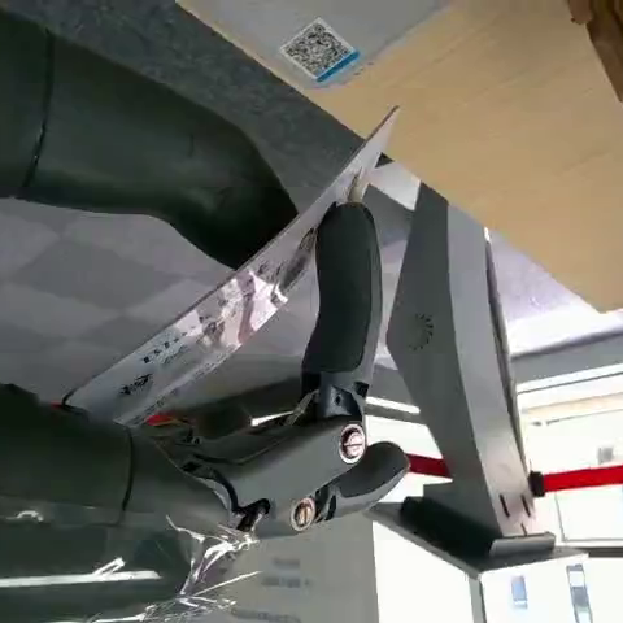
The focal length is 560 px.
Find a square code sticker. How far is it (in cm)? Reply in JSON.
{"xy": [332, 39], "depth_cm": 21.7}
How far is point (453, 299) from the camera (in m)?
1.373
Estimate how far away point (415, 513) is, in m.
1.229
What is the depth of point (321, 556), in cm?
328.1
